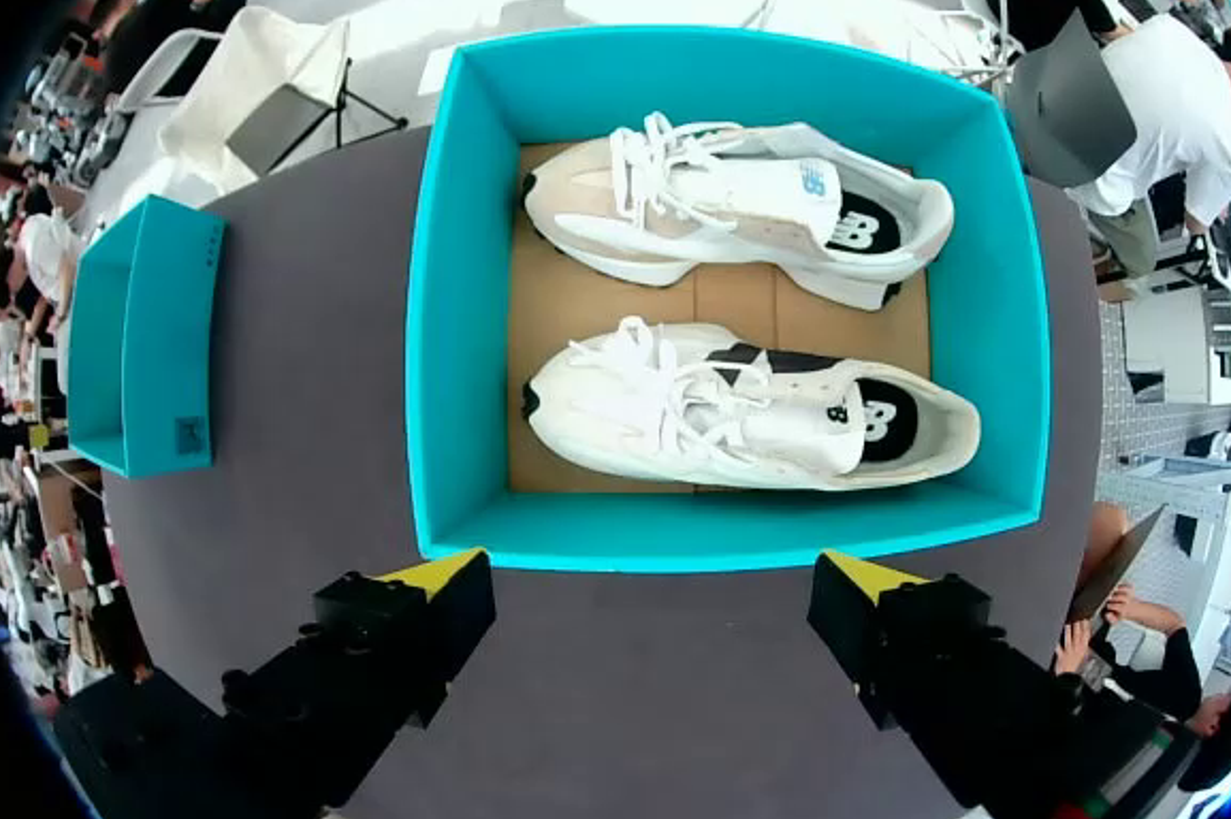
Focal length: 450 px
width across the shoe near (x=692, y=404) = 8 centimeters
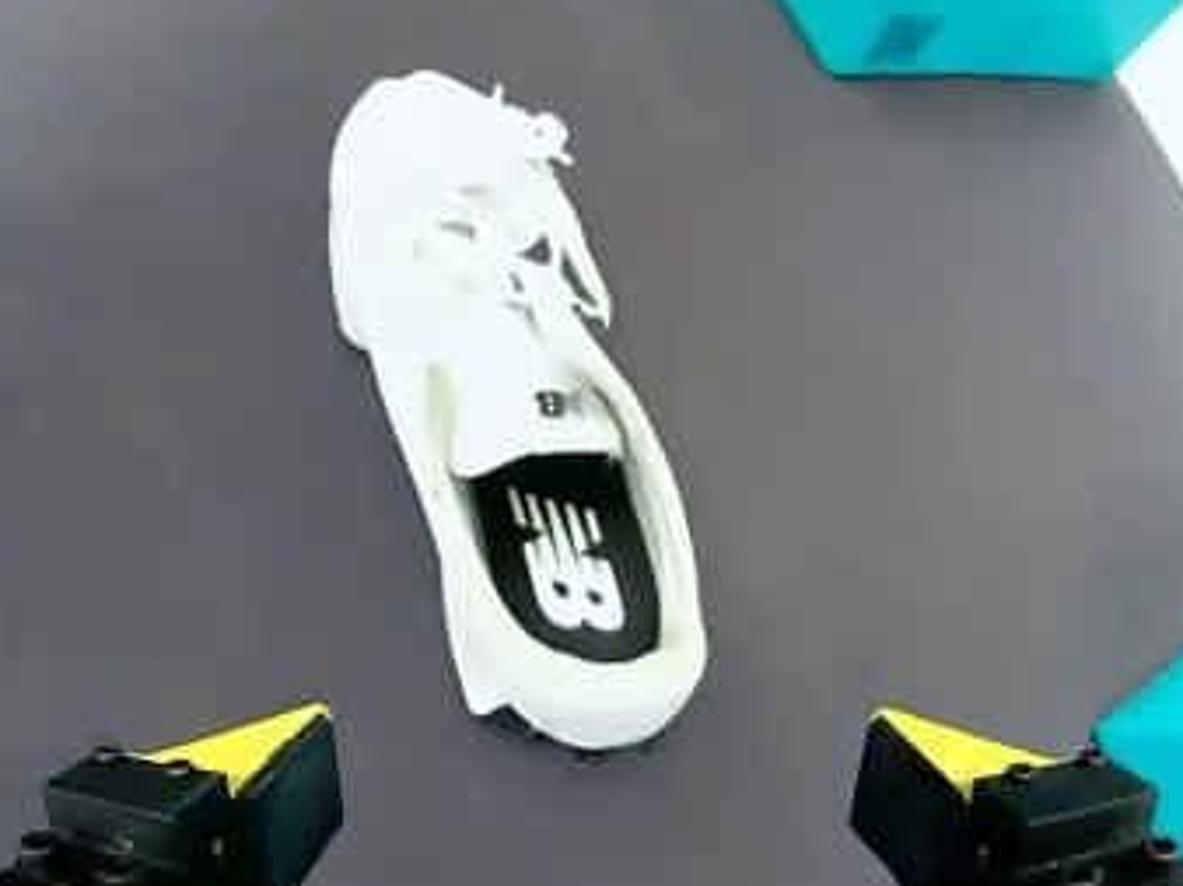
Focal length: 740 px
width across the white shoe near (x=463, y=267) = 7 centimeters
